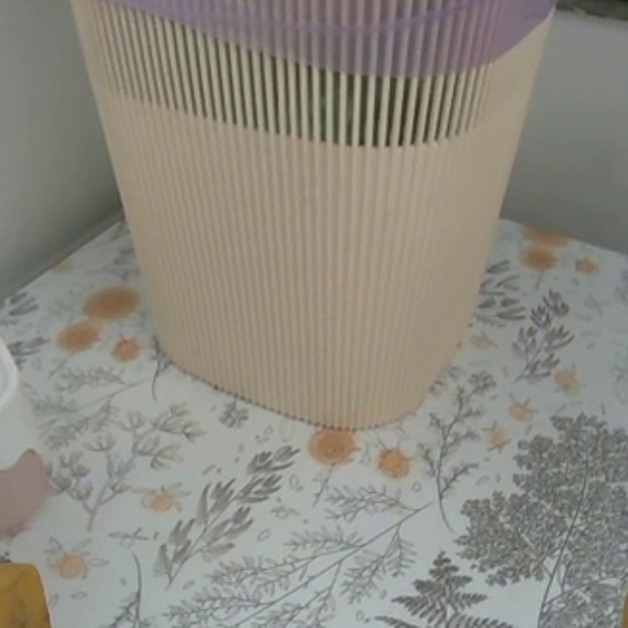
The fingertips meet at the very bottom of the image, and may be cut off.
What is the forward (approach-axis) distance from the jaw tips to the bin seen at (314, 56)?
0.245 m.
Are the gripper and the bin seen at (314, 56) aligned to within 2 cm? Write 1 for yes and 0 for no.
0
